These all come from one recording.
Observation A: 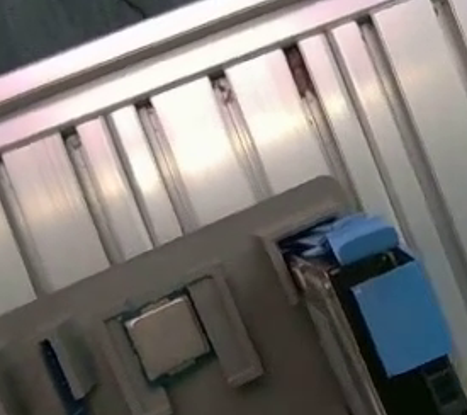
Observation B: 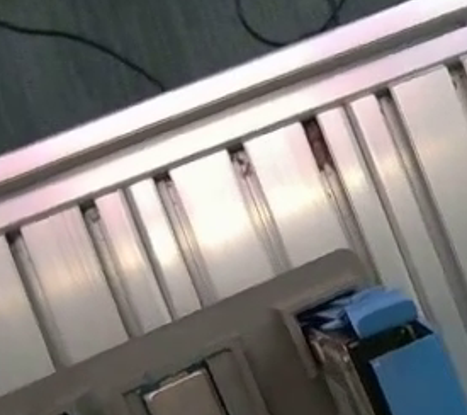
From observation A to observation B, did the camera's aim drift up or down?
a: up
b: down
a
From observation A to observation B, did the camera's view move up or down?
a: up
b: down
a
